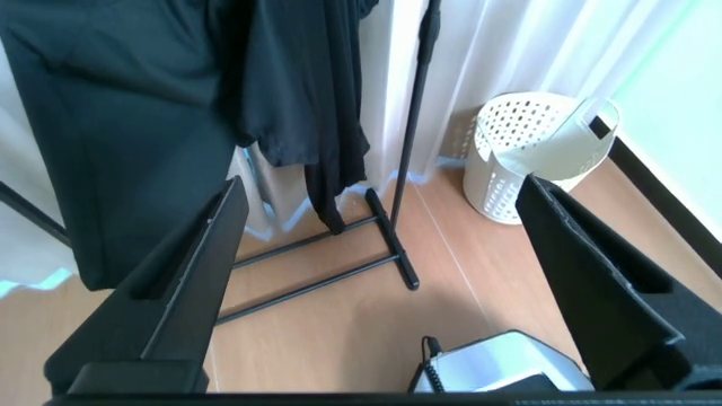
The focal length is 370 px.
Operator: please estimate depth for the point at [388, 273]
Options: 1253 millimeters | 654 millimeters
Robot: 1253 millimeters
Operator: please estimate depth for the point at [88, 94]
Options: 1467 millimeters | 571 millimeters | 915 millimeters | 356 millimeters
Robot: 356 millimeters
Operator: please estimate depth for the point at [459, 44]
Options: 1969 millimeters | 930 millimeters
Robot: 930 millimeters
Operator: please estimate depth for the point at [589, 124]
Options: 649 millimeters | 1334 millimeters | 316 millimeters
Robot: 1334 millimeters
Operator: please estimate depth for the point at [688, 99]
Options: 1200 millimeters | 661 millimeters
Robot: 1200 millimeters
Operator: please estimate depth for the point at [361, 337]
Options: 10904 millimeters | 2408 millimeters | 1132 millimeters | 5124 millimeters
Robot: 1132 millimeters
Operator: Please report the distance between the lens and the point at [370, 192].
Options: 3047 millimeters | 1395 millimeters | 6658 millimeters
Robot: 1395 millimeters
